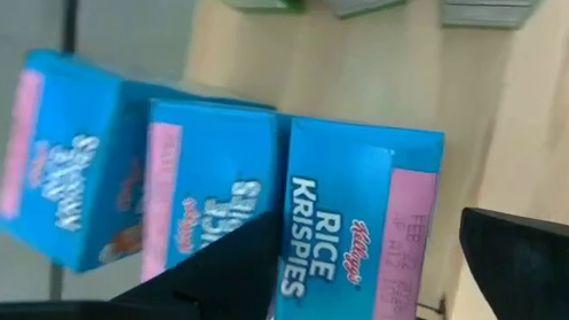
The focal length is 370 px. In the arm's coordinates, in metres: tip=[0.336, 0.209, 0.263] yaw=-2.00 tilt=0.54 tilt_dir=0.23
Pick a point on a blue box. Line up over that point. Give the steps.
Blue box: at (360, 239)
Spot straight below the gripper: (369, 227)
Offset right in the picture ≈ 0.000 m
Offset up in the picture ≈ -0.002 m
Picture right, in the arm's axes = (cos(yaw), sin(yaw)) = (cos(-2.00), sin(-2.00)) = (-0.416, -0.909)
Picture up, in the arm's axes = (-sin(yaw), cos(yaw)) = (0.909, -0.416)
Move = offset right × picture right + offset up × picture up = 0.000 × (-0.416, -0.909) + (-0.002) × (0.909, -0.416) = (-0.002, 0.001) m
Target = tip + move = (0.336, 0.209) + (-0.002, 0.001) = (0.334, 0.210) m
Length of the move = √((-0.002)² + 0.001²) = 0.002 m
Lined up already (within 0.02 m)? 0.002 < 0.02, so yes
